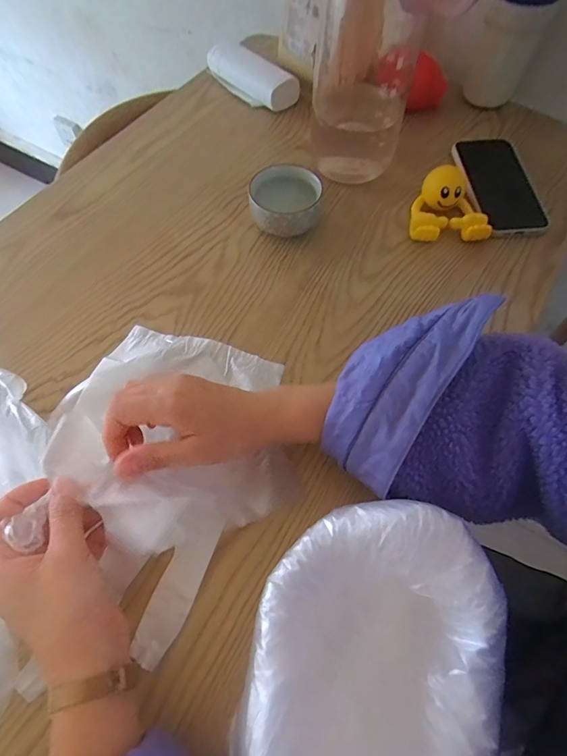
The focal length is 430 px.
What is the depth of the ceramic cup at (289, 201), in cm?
49.1
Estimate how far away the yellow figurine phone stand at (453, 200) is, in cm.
50.2
